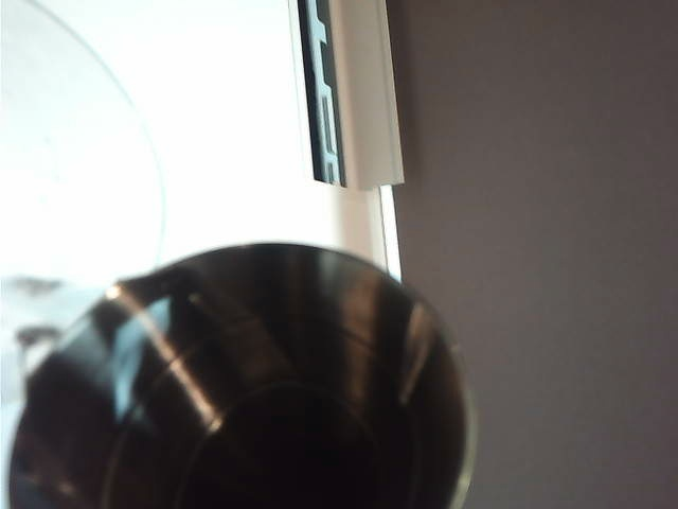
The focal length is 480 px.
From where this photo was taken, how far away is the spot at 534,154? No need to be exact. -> 48 centimetres
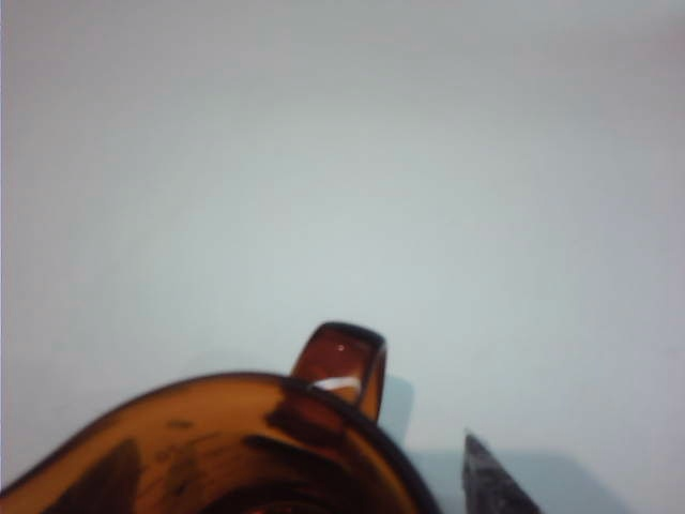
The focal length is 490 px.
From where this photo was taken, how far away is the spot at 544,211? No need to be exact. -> 16 centimetres
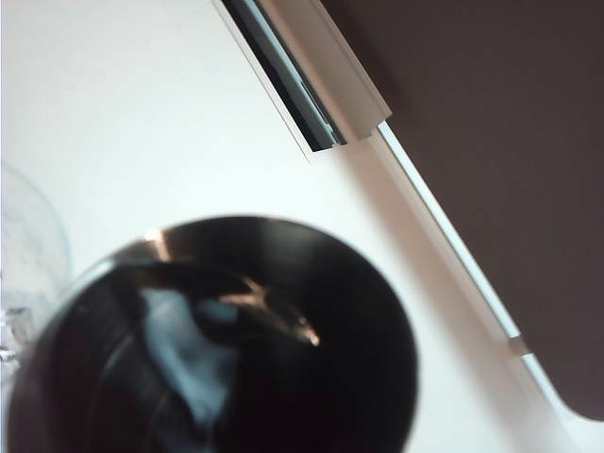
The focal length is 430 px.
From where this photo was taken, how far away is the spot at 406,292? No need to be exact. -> 47 centimetres
